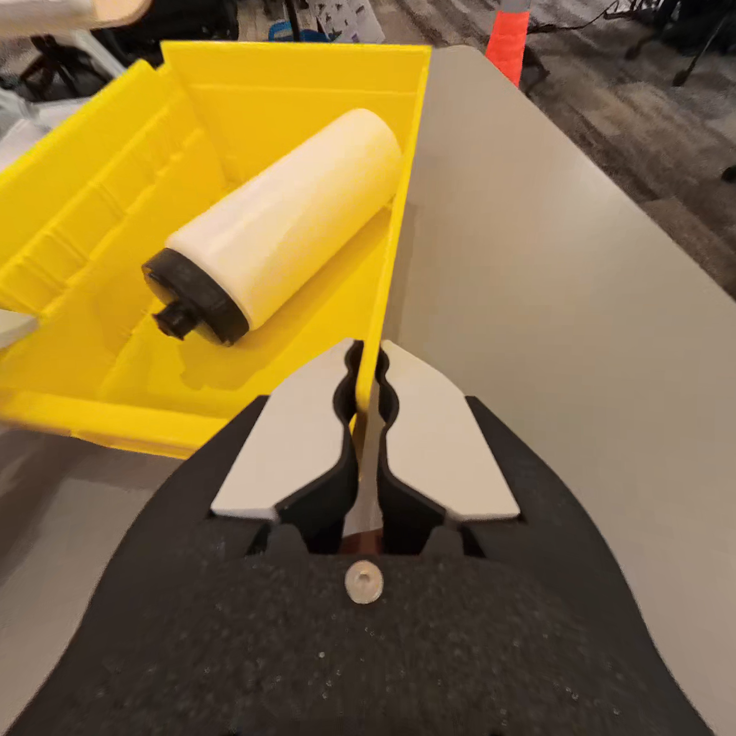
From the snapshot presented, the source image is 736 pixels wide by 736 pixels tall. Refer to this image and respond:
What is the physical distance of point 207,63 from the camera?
0.801ft

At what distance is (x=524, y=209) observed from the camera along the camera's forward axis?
0.288 meters

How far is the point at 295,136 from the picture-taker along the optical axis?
277 mm

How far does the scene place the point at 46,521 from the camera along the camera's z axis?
17.5cm

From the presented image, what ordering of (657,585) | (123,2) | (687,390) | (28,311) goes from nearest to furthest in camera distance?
1. (657,585)
2. (28,311)
3. (687,390)
4. (123,2)

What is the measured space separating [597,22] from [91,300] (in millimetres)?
3722

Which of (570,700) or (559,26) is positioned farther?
(559,26)

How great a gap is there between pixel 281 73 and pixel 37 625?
0.384 metres

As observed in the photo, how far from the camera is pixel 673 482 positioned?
17.0cm

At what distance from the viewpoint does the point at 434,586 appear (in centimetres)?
4.9

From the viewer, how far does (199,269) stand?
0.551 ft

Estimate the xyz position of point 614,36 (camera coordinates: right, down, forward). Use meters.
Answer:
(1.701, -2.288, 2.130)

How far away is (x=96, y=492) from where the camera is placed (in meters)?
0.182

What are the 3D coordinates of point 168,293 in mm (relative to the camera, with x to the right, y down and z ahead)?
(-113, -42, 174)

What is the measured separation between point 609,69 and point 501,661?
9.893 feet

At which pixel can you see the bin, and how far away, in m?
[99,418], 0.144 m

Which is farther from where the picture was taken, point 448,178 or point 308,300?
point 448,178

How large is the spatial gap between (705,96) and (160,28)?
105.53 inches
